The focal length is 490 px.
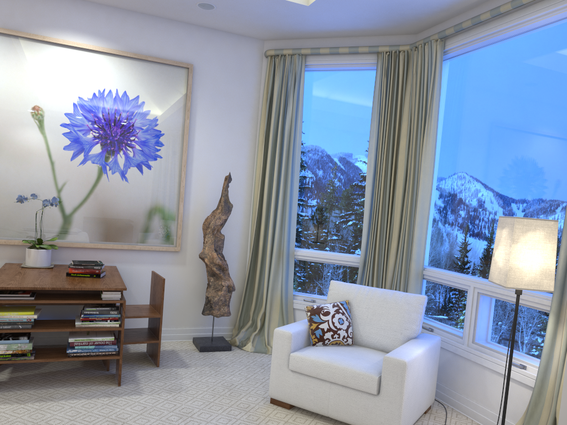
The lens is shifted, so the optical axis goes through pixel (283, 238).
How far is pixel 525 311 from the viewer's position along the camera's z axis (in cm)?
264

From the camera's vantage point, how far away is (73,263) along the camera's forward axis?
10.2 feet

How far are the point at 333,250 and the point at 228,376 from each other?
1315 mm

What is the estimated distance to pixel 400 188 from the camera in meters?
3.57

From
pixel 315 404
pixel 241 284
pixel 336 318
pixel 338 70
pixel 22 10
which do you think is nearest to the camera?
pixel 315 404

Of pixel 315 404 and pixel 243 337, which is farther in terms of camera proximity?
pixel 243 337

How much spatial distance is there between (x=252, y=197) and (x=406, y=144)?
133 cm

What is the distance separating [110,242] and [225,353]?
1217 millimetres

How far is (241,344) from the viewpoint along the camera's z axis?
13.0 feet

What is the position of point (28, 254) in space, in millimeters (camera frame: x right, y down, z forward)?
(-1739, 109, 3344)

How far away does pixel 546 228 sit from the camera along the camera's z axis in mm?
2148

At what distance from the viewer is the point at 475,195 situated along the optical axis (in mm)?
3094

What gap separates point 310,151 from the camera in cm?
400

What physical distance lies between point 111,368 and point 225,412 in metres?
0.97

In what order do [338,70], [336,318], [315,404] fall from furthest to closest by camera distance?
[338,70], [336,318], [315,404]

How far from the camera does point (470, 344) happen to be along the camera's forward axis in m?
2.98

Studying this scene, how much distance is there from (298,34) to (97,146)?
1.76 meters

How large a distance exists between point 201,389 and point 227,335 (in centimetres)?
113

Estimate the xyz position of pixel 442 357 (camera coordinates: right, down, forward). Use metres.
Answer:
(1.03, 0.77, 3.18)

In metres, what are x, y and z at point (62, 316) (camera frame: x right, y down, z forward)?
(-1.64, 0.57, 3.64)

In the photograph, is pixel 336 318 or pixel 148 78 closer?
pixel 336 318

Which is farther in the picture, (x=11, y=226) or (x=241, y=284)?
(x=241, y=284)

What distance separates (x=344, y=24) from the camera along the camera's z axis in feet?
11.6
